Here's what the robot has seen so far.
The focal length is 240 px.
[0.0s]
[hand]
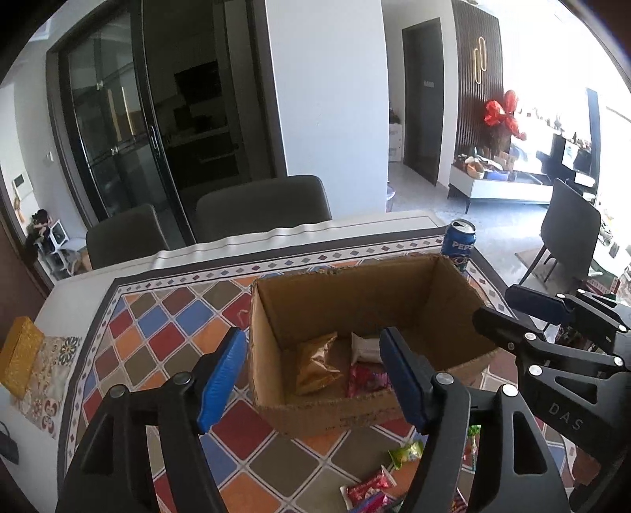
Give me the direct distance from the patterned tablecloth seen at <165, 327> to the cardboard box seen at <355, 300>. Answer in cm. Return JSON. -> {"value_cm": 36.0}
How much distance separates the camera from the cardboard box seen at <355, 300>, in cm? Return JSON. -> {"value_cm": 29.4}
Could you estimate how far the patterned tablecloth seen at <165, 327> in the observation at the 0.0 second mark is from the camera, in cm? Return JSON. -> {"value_cm": 39.7}
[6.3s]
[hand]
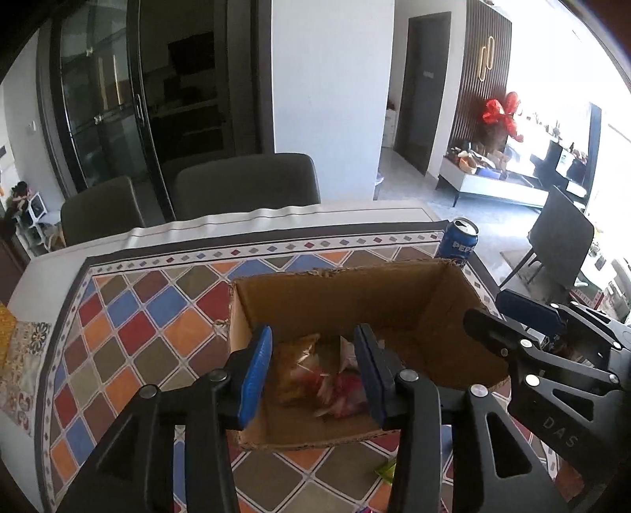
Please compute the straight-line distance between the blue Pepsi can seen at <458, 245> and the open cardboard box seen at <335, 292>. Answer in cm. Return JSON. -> {"value_cm": 25.4}
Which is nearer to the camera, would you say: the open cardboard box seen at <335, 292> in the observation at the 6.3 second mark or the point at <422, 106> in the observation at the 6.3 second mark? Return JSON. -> {"value": "open cardboard box seen at <335, 292> in the observation at the 6.3 second mark"}
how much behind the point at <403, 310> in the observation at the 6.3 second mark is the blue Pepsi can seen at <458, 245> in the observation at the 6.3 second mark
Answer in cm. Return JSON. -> {"value_cm": 6.8}
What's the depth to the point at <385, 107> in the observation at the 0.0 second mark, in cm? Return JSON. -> {"value_cm": 104.8}
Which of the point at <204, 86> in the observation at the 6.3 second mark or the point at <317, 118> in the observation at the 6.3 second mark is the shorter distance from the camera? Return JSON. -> {"value": "point at <317, 118> in the observation at the 6.3 second mark"}
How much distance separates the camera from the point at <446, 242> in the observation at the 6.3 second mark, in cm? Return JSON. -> {"value_cm": 37.1}
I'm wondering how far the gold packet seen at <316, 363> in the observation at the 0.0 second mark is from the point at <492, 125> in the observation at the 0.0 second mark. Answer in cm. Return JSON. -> {"value_cm": 272.0}
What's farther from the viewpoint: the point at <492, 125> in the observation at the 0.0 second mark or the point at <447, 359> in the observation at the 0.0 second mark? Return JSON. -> {"value": "point at <492, 125> in the observation at the 0.0 second mark"}
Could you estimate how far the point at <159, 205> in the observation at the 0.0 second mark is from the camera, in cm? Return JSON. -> {"value_cm": 135.5}
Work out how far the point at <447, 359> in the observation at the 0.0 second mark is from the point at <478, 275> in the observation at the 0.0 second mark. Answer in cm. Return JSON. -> {"value_cm": 25.6}
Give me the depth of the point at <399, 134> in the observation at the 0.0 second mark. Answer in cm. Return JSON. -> {"value_cm": 287.8}
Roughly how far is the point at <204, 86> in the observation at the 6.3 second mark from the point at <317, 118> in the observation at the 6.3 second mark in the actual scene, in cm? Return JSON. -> {"value_cm": 236.3}
